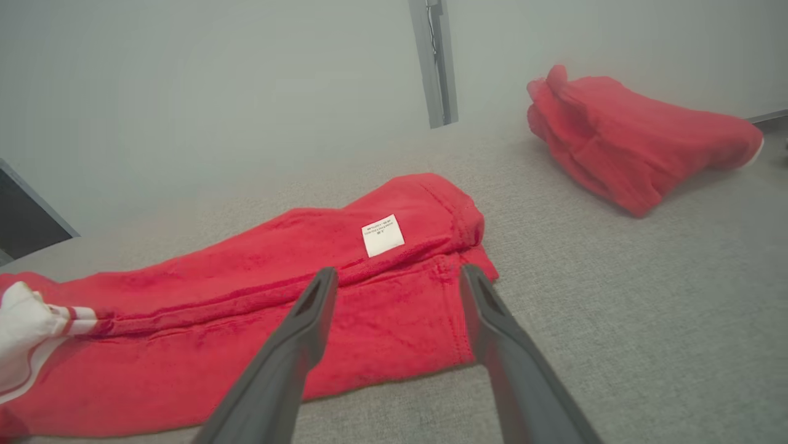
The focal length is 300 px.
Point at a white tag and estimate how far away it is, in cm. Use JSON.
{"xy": [381, 233], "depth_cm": 20.3}
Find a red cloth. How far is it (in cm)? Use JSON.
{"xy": [630, 142], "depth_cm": 19.2}
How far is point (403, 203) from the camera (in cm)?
23.4
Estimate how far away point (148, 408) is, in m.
0.167
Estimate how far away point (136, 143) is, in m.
0.649
